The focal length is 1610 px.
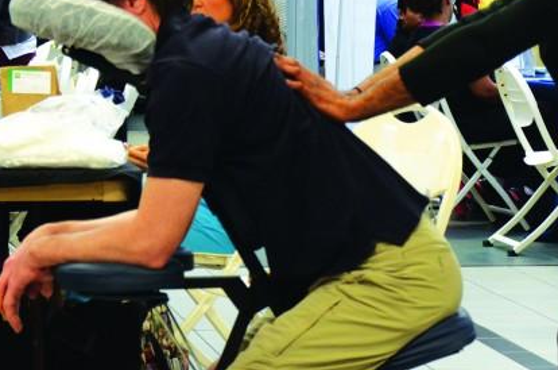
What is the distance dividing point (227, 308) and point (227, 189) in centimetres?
365

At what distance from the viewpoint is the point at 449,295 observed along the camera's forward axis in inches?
113

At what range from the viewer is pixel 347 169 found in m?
2.82

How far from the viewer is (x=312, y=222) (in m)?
2.80

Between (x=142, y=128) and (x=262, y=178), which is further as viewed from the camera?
(x=142, y=128)

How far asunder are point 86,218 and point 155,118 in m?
1.24

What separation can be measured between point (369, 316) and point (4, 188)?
1.26 m

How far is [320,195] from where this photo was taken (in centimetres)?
279

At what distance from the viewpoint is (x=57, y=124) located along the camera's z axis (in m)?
3.83

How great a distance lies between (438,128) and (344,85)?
5636 millimetres

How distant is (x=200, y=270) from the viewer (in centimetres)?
463

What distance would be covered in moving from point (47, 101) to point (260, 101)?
155cm

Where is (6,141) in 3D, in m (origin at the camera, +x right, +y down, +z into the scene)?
(-0.63, -0.10, 3.74)

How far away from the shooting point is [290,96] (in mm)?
2787

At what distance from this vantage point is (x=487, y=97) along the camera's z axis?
8599 millimetres

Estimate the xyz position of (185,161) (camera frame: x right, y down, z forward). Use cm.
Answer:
(-16, -4, 271)

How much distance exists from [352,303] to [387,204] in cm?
20

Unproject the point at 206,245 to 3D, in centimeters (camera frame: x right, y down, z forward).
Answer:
(-20, 17, 455)

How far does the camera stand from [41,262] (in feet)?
9.36
